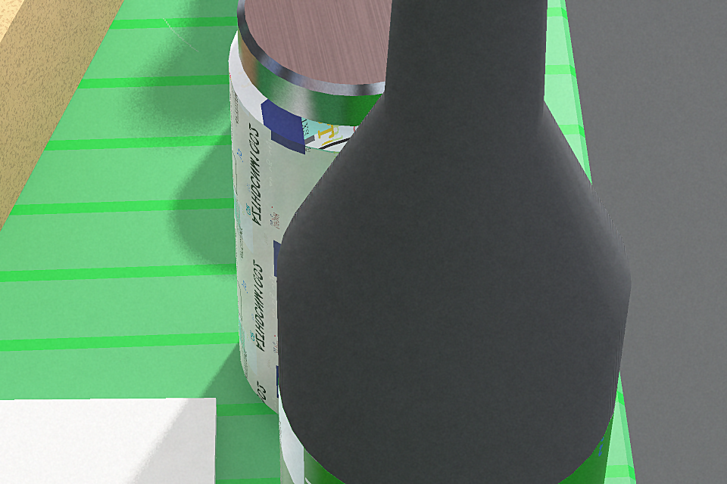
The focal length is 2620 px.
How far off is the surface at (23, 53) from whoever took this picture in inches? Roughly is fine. 31 inches.
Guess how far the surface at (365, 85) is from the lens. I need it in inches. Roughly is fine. 26 inches.
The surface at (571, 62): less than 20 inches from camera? No.
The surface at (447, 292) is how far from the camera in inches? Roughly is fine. 21 inches.
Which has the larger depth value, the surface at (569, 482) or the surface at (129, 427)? The surface at (129, 427).
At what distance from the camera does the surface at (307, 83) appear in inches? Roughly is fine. 26 inches.
